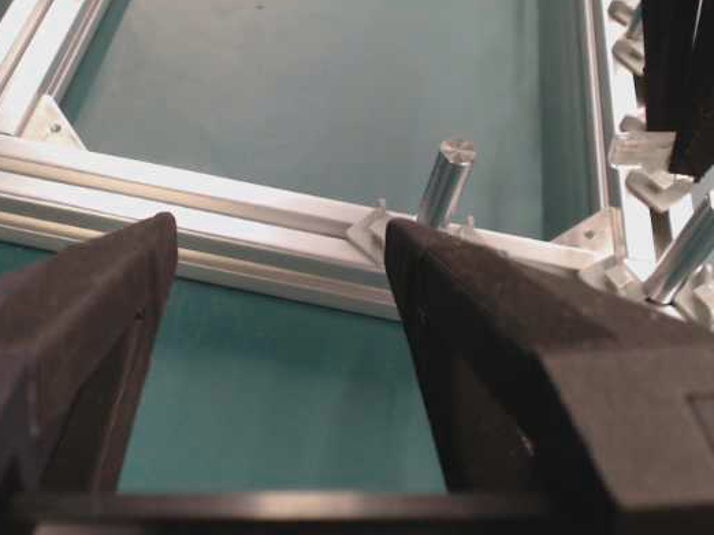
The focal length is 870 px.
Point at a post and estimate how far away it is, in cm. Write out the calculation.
Pixel: (457, 152)
Edge pixels: (429, 176), (463, 188)
Size in the image = sqrt((463 - 429)^2 + (188 - 176)^2) = 36 px
Real size ≈ 1.2 cm
Depth = focal length * real size / size in the image = 870 * 1.2 / 36 = 29.0 cm
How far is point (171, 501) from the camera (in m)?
0.07
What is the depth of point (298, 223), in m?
0.33
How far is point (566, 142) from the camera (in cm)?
40.8
